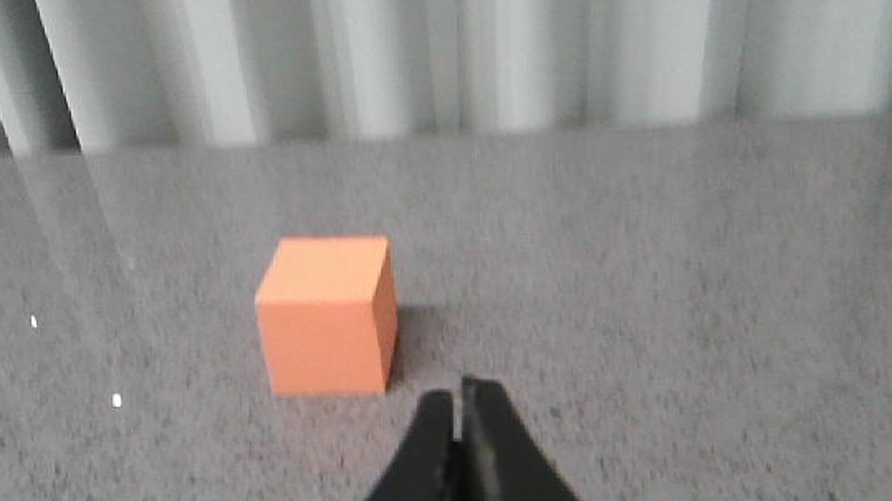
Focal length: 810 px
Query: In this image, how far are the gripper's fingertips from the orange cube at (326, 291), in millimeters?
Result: Something like 302 mm.
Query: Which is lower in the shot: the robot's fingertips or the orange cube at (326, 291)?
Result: In the shot, the robot's fingertips appear lower than the orange cube at (326, 291).
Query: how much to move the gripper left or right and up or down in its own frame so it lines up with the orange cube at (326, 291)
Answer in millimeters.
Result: Move the gripper 66 mm left and 105 mm down.
